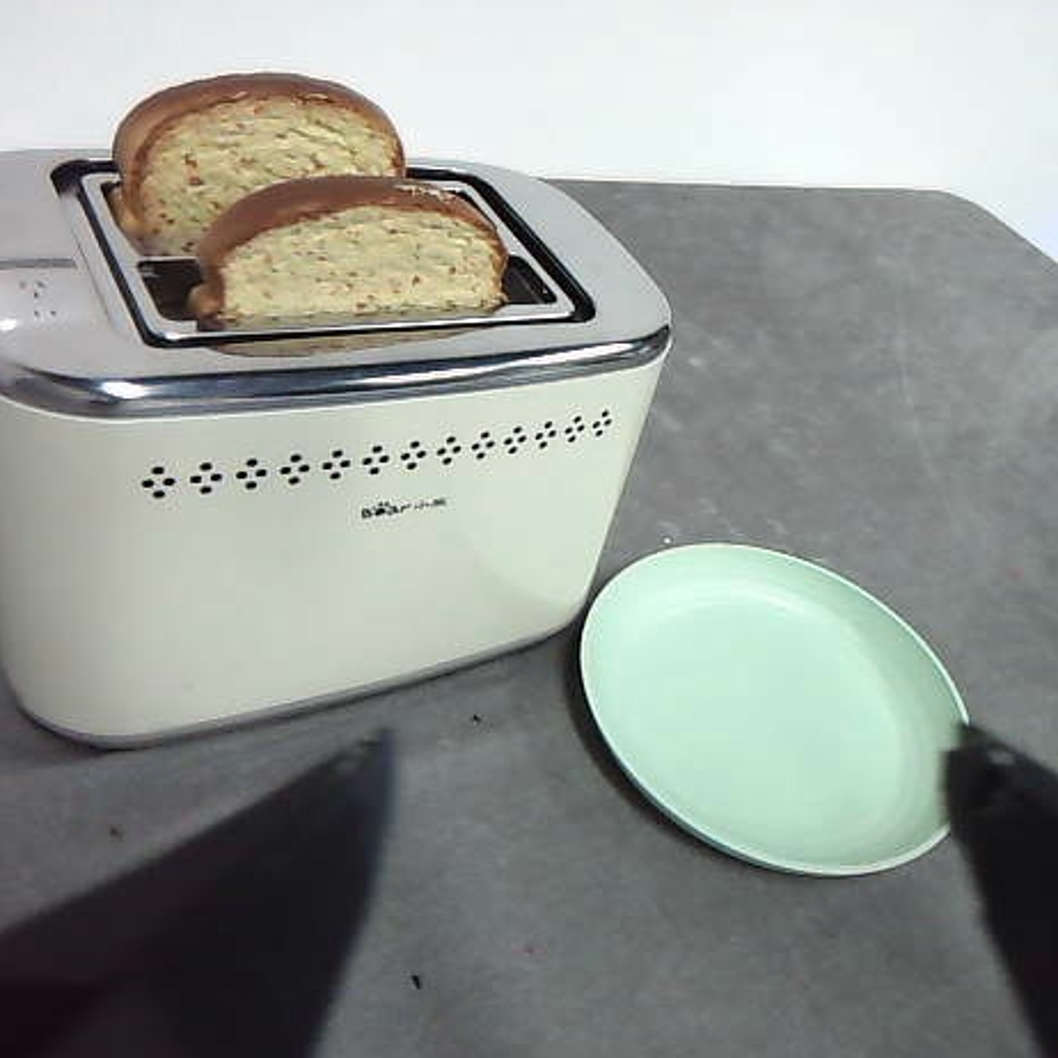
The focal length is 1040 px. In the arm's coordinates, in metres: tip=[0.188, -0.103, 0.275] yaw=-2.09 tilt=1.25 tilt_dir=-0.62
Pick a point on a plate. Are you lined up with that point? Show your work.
Plate: pixel (766, 699)
Where the gripper would land if it went straight down: below the image
Error right in the image ≈ 0.119 m
Error up in the image ≈ 0.269 m
Image right, in the arm's axes = (cos(yaw), sin(yaw)) = (cos(-2.09), sin(-2.09)) = (-0.496, -0.868)
Image up, in the arm's axes = (-sin(yaw), cos(yaw)) = (0.868, -0.496)
Move = error right × image right + error up × image up = 0.119 × (-0.496, -0.868) + 0.269 × (0.868, -0.496) = (0.174, -0.237) m
Target = tip + move = (0.188, -0.103) + (0.174, -0.237) = (0.362, -0.340) m
Length of the move = √(0.174² + (-0.237)²) = 0.294 m
Lined up (within 0.02 m)? 0.294 ≥ 0.02, so no
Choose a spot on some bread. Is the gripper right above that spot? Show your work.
Bread: pixel (202, 143)
Where the gripper would land if it went straight down: below the image
Error right in the image ≈ -0.152 m
Error up in the image ≈ 0.288 m
Image right, in the arm's axes = (cos(yaw), sin(yaw)) = (cos(-2.09), sin(-2.09)) = (-0.496, -0.868)
Image up, in the arm's axes = (-sin(yaw), cos(yaw)) = (0.868, -0.496)
Move = error right × image right + error up × image up = -0.152 × (-0.496, -0.868) + 0.288 × (0.868, -0.496) = (0.325, -0.011) m
Target = tip + move = (0.188, -0.103) + (0.325, -0.011) = (0.513, -0.114) m
Length of the move = √(0.325² + (-0.011)²) = 0.325 m
Lined up (within 0.02 m)? 0.325 ≥ 0.02, so no
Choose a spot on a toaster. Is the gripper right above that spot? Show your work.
Toaster: pixel (237, 525)
Where the gripper would land if it went straight down: below the image
Error right in the image ≈ -0.111 m
Error up in the image ≈ 0.191 m
Image right, in the arm's axes = (cos(yaw), sin(yaw)) = (cos(-2.09), sin(-2.09)) = (-0.496, -0.868)
Image up, in the arm's axes = (-sin(yaw), cos(yaw)) = (0.868, -0.496)
Move = error right × image right + error up × image up = -0.111 × (-0.496, -0.868) + 0.191 × (0.868, -0.496) = (0.221, 0.002) m
Target = tip + move = (0.188, -0.103) + (0.221, 0.002) = (0.409, -0.101) m
Length of the move = √(0.221² + 0.002²) = 0.221 m
Lined up (within 0.02 m)? 0.221 ≥ 0.02, so no
